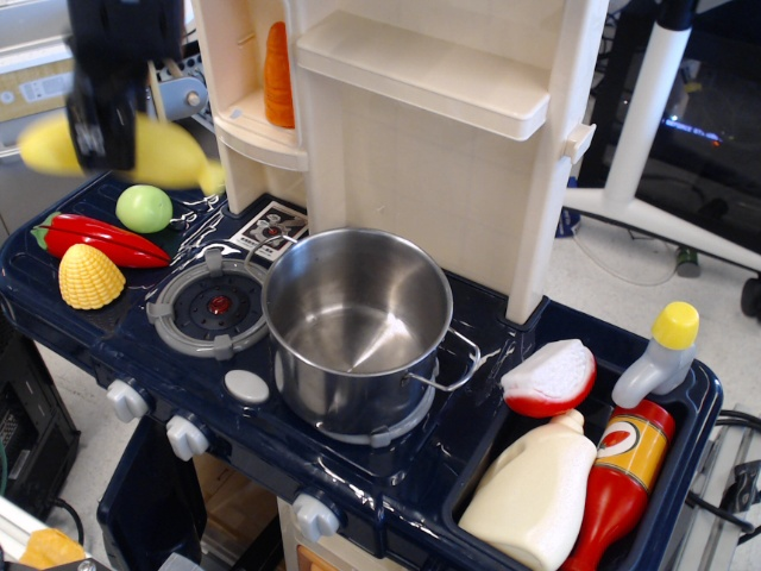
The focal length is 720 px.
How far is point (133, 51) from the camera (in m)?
0.322
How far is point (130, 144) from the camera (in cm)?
33.6
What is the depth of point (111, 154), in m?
0.349
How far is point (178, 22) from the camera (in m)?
0.315
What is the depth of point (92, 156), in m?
0.349
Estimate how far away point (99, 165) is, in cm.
35.4
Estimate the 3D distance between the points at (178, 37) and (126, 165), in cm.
7.2
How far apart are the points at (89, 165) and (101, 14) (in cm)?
7.3
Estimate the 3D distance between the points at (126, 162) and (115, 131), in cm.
2.6
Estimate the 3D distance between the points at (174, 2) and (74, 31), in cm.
4.6
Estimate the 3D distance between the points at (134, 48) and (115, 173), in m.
0.066
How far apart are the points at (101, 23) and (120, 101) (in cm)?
3.3
